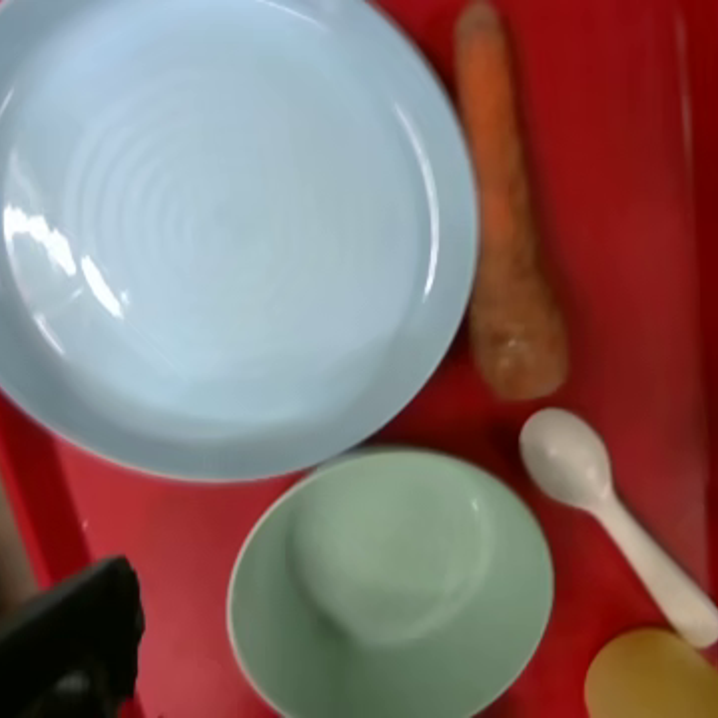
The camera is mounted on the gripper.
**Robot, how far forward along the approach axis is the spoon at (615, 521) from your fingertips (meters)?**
0.156 meters along the approach axis.

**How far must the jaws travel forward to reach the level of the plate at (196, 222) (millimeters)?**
The plate at (196, 222): 167 millimeters.

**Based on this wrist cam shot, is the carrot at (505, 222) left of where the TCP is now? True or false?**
False

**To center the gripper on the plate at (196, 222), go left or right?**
I'm going with left.

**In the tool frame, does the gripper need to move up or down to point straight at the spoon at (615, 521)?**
Go down.

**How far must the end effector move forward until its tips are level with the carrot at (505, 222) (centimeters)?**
16.1 centimeters or so.

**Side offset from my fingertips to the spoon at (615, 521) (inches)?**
Close to 3.0 inches right.

